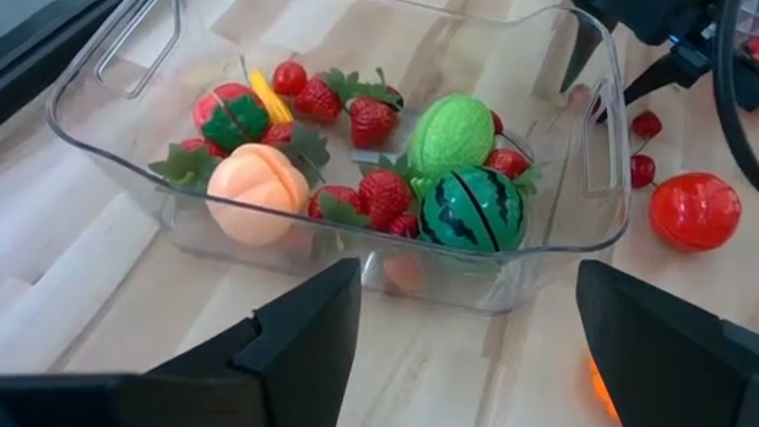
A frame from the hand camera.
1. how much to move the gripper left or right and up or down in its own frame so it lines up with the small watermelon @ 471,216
Right by 12 millimetres, then down by 38 millimetres.
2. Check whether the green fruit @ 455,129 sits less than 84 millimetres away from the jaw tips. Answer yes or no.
No.
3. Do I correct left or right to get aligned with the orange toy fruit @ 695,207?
Right.
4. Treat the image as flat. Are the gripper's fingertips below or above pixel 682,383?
Above.
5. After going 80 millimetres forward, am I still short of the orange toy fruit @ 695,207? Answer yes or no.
Yes.
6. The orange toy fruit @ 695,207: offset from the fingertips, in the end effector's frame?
Right by 161 millimetres, then down by 53 millimetres, then forward by 183 millimetres.
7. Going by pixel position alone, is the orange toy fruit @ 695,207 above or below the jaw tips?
Above.
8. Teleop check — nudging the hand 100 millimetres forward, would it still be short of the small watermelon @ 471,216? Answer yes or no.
Yes.
